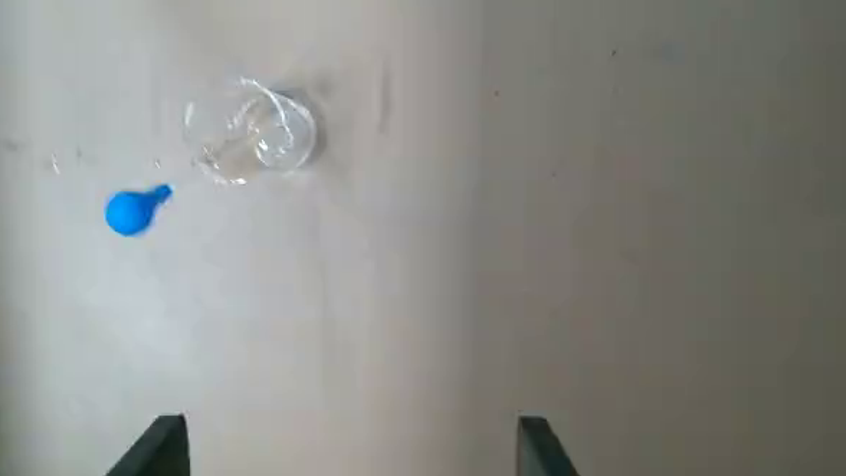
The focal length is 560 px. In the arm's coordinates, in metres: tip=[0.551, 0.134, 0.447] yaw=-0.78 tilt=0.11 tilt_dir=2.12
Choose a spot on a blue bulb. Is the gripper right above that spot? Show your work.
Blue bulb: at (131, 210)
Going straight down, the gripper lands at: (426, 242)
Gap right in the image ≈ -0.203 m
Gap up in the image ≈ 0.046 m
Image right, in the arm's axes = (cos(yaw), sin(yaw)) = (cos(-0.78), sin(-0.78)) = (0.711, -0.703)
Image up, in the arm's axes = (-sin(yaw), cos(yaw)) = (0.703, 0.711)
Move = gap right × image right + gap up × image up = -0.203 × (0.711, -0.703) + 0.046 × (0.703, 0.711) = (-0.112, 0.175) m
Goal = tip + move = (0.551, 0.134) + (-0.112, 0.175) = (0.439, 0.309) m
Length of the move = √((-0.112)² + 0.175²) = 0.208 m
Lined up (within 0.02 m)? 0.208 ≥ 0.02, so no
